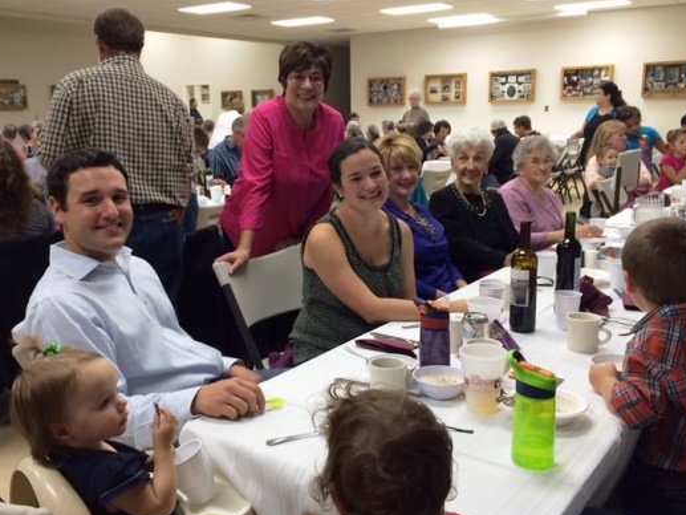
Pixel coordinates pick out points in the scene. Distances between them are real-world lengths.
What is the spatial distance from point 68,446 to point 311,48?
1965 millimetres

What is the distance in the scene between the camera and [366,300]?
2.08 m

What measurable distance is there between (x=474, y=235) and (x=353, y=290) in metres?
1.20

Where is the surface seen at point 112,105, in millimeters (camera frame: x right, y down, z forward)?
(-901, -593, 2659)

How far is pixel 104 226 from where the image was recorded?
1712 mm

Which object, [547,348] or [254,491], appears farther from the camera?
[547,348]

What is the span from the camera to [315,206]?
3.02 meters

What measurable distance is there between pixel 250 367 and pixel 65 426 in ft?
4.72

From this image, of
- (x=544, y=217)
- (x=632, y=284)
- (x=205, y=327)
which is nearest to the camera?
(x=632, y=284)

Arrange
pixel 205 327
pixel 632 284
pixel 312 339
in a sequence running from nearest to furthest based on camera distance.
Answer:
pixel 632 284 < pixel 312 339 < pixel 205 327

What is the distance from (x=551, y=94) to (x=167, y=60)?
301 inches

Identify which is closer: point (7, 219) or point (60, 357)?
point (60, 357)

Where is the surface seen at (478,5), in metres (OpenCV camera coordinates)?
(2.17, -4.05, 11.16)

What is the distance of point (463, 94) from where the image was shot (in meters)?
14.0

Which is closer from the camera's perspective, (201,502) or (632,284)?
(201,502)

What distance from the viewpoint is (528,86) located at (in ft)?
43.6

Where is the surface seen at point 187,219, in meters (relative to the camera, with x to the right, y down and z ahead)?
(-0.77, -0.19, 3.38)

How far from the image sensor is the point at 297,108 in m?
2.82

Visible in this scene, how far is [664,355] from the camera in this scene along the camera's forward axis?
4.69ft

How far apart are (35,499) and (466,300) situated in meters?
1.28

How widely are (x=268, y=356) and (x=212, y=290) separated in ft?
1.41

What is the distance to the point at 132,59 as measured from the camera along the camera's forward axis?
2804 millimetres

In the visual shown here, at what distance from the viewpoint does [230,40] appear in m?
15.2
